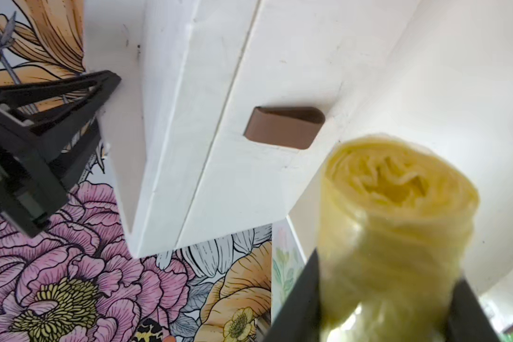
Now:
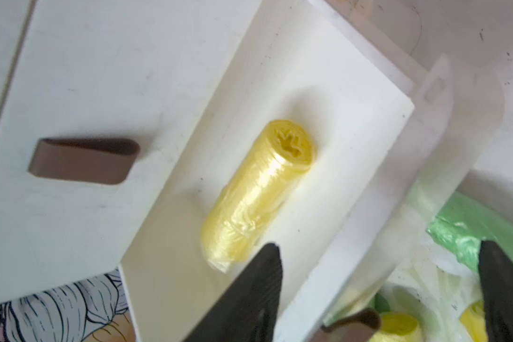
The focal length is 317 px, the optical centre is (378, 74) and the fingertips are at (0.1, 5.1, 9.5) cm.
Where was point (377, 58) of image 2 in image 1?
out of view
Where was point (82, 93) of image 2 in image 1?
[289, 64]
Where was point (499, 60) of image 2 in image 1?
out of view
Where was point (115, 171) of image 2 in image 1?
[307, 137]
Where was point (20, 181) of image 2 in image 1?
[238, 143]
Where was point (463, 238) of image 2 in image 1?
out of view
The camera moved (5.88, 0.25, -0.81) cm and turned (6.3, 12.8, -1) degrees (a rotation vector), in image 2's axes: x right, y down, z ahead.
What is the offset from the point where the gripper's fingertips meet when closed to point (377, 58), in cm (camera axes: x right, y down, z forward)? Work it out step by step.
In image 1: out of view, so can't triangulate
Estimated depth ≈ 12.8 cm
Right of the camera = (x − centre x) × depth ÷ focal length = (377 − 378) × 12.8 ÷ 317 = 0.0 cm
Down from the camera = (y − centre y) × depth ÷ focal length = (58 − 74) × 12.8 ÷ 317 = -0.6 cm
Offset = (right, down, depth) − fingertips = (0.0, -0.6, 12.8) − (0.1, 5.1, 9.5) = (-0.1, -5.7, 3.3) cm
Is that point where the fingertips would close? no
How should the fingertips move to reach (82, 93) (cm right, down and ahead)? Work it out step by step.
In image 1: (289, 64)
Lens distortion: small
Without the rotation = (289, 64) rotated by (-6.3, -12.8, 1) degrees = (206, 97)
Shift in x = 206 − 82 = 124 px
Pixels from centre = 206 − 378 = -172 px
Depth = (focal length × move right − pixels from centre × move ahead) ÷ shift = (317 × 5.88 − (-172) × (-0.81)) ÷ 124 = (1863.96 − 139.32) ÷ 124 = 1724.64 ÷ 124 = 13.9 cm
Right of the camera = (x − centre x) × depth ÷ focal length = (82 − 378) × 13.9 ÷ 317 = -13.0 cm
Down from the camera = (y − centre y) × depth ÷ focal length = (93 − 74) × 13.9 ÷ 317 = 0.8 cm
Offset = (right, down, depth) − fingertips = (-13.0, 0.8, 13.9) − (0.1, 5.1, 9.5) = (-13.1, -4.3, 4.4) cm
Is that point where the fingertips would close? no
